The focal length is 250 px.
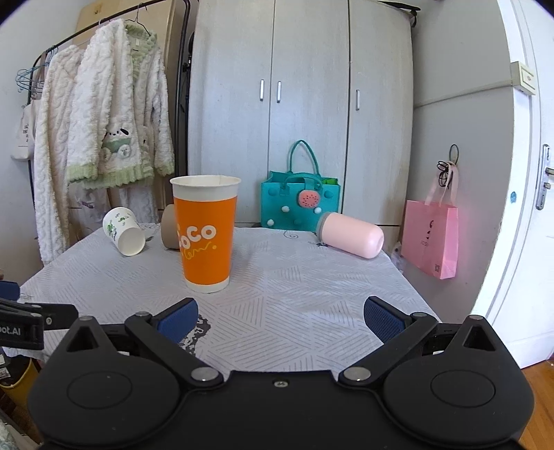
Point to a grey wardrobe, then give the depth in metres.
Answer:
[305, 104], 1.002 metres

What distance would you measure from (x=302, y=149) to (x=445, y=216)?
64.5 cm

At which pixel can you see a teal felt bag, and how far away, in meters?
(300, 208), 0.960 meters

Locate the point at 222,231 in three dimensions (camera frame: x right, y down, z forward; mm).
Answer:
(-62, -12, 286)

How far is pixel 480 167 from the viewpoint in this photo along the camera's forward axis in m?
0.651

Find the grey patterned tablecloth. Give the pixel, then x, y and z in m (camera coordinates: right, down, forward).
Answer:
(294,287), at (0.021, 0.060, 0.335)

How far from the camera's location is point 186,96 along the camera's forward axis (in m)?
1.148

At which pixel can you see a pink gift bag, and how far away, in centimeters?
(431, 239), 86.0 centimeters

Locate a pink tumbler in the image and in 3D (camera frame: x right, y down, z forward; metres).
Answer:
(351, 234), at (0.126, -0.012, 0.433)

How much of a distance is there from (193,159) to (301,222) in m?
0.544

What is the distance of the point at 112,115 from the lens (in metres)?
0.646

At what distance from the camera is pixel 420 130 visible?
3.405 ft

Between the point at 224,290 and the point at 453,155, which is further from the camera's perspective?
the point at 453,155

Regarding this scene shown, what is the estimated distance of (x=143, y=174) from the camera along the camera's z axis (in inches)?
31.46

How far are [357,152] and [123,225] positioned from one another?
102.4cm

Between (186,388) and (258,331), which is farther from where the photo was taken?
(258,331)

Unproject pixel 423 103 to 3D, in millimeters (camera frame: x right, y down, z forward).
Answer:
(706, -672, 977)

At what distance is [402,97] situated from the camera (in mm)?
1008

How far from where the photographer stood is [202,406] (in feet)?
0.146

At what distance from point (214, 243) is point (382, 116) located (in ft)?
3.640

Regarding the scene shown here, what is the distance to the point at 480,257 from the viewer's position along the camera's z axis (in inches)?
25.96

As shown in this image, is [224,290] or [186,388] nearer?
[186,388]
